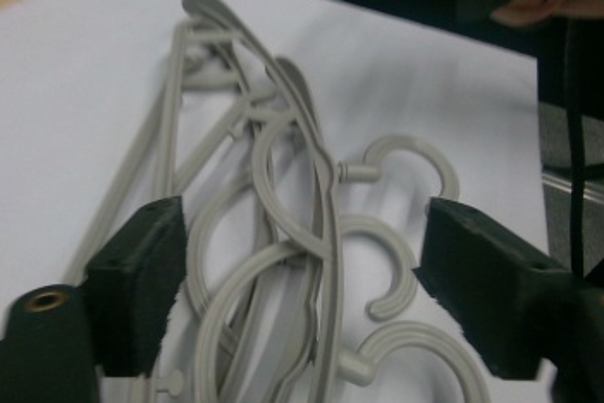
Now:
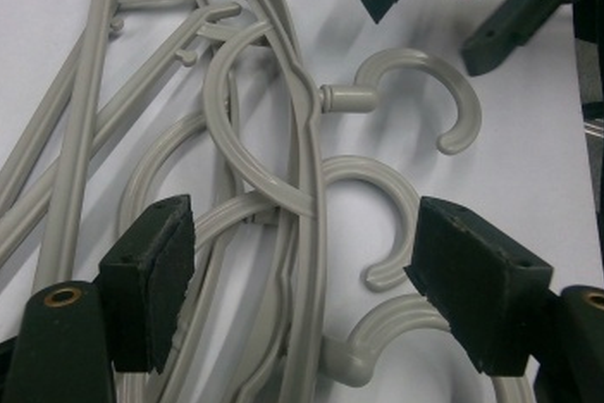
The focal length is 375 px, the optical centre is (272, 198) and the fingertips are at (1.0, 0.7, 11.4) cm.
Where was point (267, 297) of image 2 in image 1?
[298, 318]
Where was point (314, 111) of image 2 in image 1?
[333, 181]
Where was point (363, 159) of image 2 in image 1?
[369, 218]
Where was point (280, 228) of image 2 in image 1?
[307, 270]
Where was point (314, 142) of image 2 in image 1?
[333, 203]
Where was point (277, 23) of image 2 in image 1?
[305, 110]
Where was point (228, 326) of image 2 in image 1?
[265, 341]
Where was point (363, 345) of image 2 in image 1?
[369, 355]
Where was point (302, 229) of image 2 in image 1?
[324, 270]
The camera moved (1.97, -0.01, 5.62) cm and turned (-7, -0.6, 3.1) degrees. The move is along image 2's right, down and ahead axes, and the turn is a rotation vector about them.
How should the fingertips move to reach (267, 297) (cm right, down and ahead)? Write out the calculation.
Same point in image 1: (298, 318)
Lens distortion: small
Without the rotation = (298, 318) rotated by (7, 0.6, -3.1) degrees = (306, 268)
Disparity in x = 306 − 267 = 39 px
Pixels from centre = 306 − 272 = 34 px
Depth = (focal length × move right − pixels from centre × move ahead) ÷ disparity = (375 × 1.97 − 34 × 5.62) ÷ 39 = (738.75 − 191.08) ÷ 39 = 547.67 ÷ 39 = 14.0 cm
Right of the camera = (x − centre x) × depth ÷ focal length = (267 − 272) × 14.0 ÷ 375 = -0.2 cm
Down from the camera = (y − centre y) × depth ÷ focal length = (297 − 198) × 14.0 ÷ 375 = 3.7 cm
From the fingertips = (right, down, depth) − fingertips = (-0.2, 3.7, 14.0) − (1.0, 0.7, 11.4) = (-1.2, 3.0, 2.6) cm
Between the fingers? no
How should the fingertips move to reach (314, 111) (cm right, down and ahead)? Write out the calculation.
Same point in image 1: (333, 181)
Lens distortion: small
Without the rotation = (333, 181) rotated by (7, 0.6, -3.1) degrees = (336, 131)
Disparity in x = 336 − 314 = 22 px
Pixels from centre = 336 − 272 = 64 px
Depth = (focal length × move right − pixels from centre × move ahead) ÷ disparity = (375 × 1.97 − 64 × 5.62) ÷ 22 = (738.75 − 359.68) ÷ 22 = 379.07 ÷ 22 = 17.2 cm
Right of the camera = (x − centre x) × depth ÷ focal length = (314 − 272) × 17.2 ÷ 375 = 1.9 cm
Down from the camera = (y − centre y) × depth ÷ focal length = (111 − 198) × 17.2 ÷ 375 = -4.0 cm
From the fingertips = (right, down, depth) − fingertips = (1.9, -4.0, 17.2) − (1.0, 0.7, 11.4) = (0.9, -4.7, 5.8) cm
Between the fingers? no
